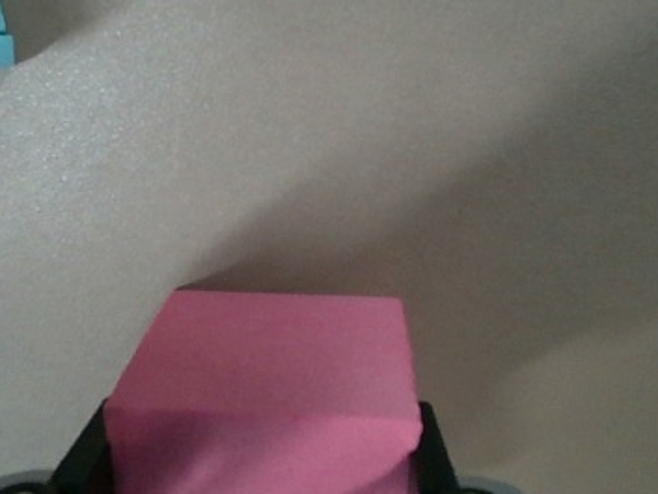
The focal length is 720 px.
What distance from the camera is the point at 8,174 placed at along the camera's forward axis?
0.181 m

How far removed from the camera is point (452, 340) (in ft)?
0.631

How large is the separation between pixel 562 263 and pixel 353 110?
0.066m

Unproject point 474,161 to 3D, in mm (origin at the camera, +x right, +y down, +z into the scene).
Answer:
(35, -21, 177)

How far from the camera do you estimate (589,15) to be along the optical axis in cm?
16.5

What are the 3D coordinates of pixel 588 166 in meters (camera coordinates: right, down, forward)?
(0.063, -0.020, 0.177)

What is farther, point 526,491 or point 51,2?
point 526,491

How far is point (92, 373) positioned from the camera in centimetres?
19.8

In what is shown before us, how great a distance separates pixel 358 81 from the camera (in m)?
0.171

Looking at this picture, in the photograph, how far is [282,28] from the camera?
0.167 metres

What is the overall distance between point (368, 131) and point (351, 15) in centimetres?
2.8

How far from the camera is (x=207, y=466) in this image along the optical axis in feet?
0.449

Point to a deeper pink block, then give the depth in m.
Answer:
[260, 429], 0.135 m

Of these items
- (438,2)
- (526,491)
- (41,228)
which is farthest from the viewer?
(526,491)

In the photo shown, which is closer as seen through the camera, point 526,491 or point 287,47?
point 287,47

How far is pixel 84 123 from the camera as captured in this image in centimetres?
17.6

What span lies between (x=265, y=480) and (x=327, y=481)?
11mm

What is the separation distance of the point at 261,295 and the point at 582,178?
0.278ft
